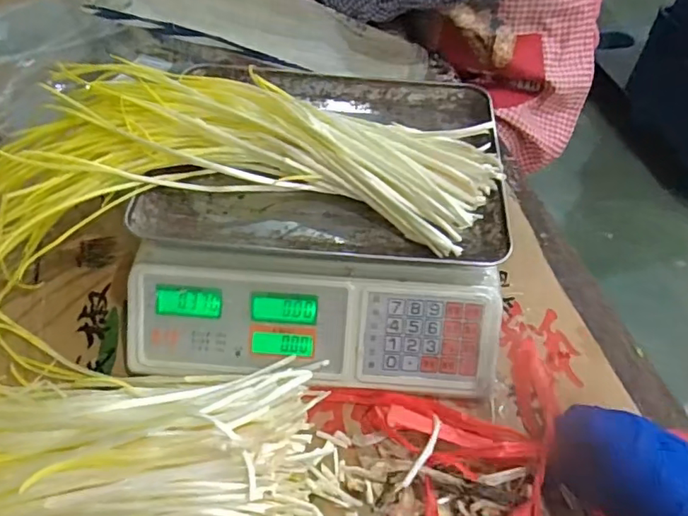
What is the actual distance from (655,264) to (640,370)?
131.1cm

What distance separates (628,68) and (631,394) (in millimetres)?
1887

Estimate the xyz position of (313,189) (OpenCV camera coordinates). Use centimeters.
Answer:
(-2.7, -6.1, 47.4)

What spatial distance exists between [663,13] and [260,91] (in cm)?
184.5

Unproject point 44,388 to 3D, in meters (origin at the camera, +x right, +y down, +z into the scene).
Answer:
(-0.258, 0.112, 0.454)

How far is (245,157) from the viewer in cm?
47.4

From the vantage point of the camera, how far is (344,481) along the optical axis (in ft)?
1.427

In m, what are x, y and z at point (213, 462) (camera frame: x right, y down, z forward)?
(-0.094, 0.148, 0.383)

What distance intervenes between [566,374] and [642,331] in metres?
1.279

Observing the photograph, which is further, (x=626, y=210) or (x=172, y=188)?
(x=626, y=210)

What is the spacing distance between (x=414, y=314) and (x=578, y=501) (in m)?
0.198

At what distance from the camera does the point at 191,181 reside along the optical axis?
1.598 ft

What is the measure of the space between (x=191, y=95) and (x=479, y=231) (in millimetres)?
283

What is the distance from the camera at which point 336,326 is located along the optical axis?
469 mm

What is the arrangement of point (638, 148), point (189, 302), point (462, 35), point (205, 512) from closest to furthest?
1. point (205, 512)
2. point (189, 302)
3. point (462, 35)
4. point (638, 148)

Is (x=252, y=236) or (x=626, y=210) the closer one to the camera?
(x=252, y=236)

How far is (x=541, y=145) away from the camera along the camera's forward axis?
841mm

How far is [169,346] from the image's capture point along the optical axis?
0.475m

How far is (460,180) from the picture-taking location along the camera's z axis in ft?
1.437

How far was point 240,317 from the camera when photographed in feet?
1.556

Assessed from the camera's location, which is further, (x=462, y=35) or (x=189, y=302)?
(x=462, y=35)

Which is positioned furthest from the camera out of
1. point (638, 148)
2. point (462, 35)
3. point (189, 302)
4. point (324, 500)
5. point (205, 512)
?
point (638, 148)

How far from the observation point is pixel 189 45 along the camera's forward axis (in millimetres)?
833
